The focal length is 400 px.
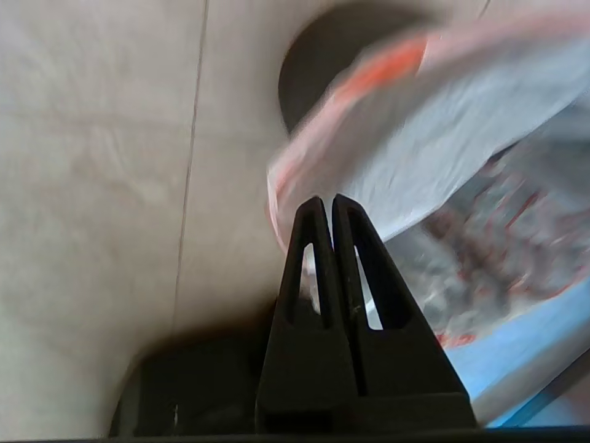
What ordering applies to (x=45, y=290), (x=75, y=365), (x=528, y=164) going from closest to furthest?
(x=528, y=164) → (x=45, y=290) → (x=75, y=365)

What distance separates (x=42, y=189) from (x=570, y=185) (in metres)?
0.540

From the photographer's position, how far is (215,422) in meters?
0.485

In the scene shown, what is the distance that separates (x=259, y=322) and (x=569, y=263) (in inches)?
20.49

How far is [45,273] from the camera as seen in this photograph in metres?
0.551

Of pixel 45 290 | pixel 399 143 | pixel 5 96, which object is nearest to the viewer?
pixel 399 143

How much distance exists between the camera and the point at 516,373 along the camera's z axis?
114.0cm

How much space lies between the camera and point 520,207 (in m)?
0.329

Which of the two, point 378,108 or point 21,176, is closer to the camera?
point 378,108

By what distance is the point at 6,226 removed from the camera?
1.623 ft

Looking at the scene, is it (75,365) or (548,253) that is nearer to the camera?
(548,253)

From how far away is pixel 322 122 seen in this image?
216 mm

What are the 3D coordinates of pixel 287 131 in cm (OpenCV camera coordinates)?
(-0.9, -11.0, 49.0)

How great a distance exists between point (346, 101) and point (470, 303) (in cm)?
22.3

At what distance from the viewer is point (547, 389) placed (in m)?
1.233

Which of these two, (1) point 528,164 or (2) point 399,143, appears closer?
(2) point 399,143

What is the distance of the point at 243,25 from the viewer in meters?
0.416

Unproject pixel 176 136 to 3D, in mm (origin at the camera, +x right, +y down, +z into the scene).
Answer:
(-141, -101, 473)

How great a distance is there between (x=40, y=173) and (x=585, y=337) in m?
1.305

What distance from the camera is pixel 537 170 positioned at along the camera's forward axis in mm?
312

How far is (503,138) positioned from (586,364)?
4.125 ft

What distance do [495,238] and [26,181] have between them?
19.99 inches

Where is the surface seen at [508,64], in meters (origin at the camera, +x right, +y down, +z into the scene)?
(0.104, -0.077, 0.195)
